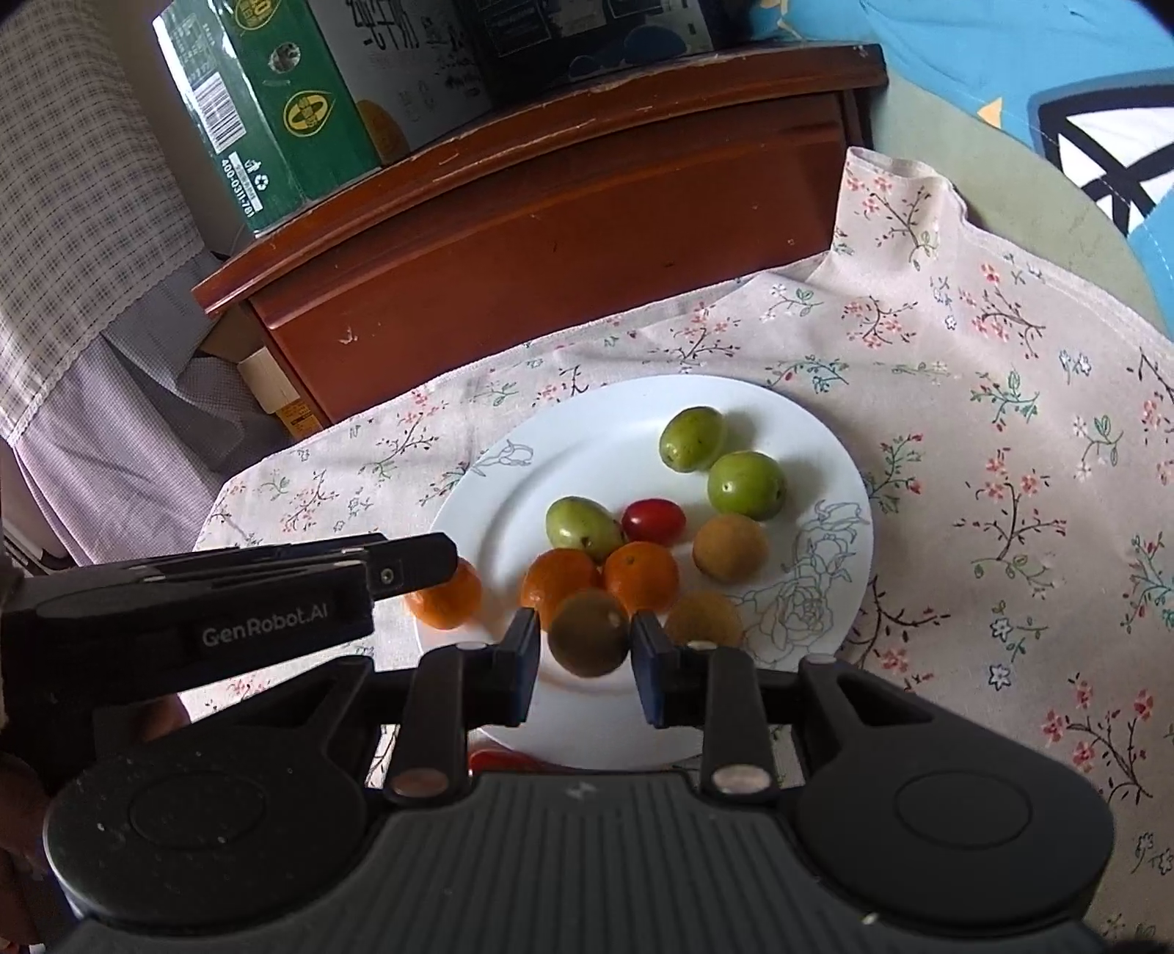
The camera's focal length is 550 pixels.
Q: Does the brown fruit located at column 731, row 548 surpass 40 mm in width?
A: No.
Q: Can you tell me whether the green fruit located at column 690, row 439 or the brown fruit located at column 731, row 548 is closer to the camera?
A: brown fruit
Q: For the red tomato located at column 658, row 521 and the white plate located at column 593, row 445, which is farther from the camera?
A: white plate
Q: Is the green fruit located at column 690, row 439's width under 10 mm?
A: No.
